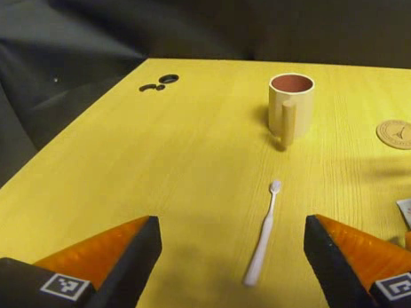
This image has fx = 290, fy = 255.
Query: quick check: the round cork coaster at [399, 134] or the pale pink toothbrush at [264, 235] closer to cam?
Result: pale pink toothbrush
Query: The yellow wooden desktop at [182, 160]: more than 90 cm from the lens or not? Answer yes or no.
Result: no
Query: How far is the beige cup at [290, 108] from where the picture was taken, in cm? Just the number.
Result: 39.5
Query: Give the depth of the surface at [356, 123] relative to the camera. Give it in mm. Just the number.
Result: 476
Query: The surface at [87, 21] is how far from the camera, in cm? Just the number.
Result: 66.1
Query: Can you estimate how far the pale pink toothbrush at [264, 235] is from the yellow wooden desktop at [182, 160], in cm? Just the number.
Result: 20.2
